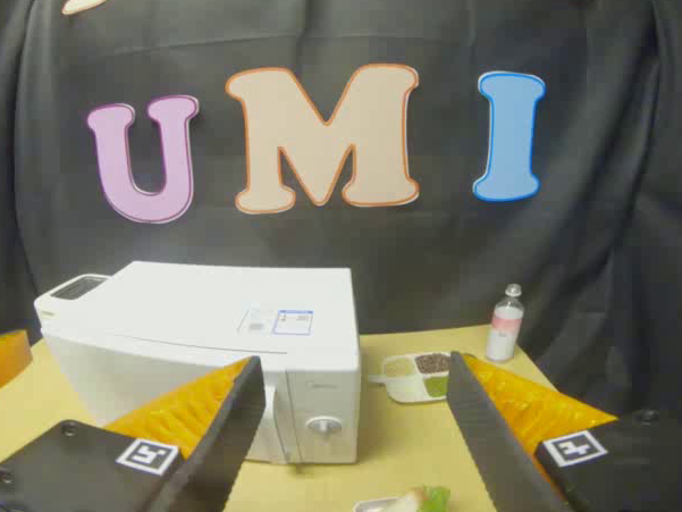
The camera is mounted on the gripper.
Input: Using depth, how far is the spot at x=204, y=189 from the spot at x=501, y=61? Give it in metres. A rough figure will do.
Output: Estimated: 0.69 m.
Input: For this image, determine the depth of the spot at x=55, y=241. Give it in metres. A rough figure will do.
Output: 0.75 m.
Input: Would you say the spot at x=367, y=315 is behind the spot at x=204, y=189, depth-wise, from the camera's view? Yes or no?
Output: yes
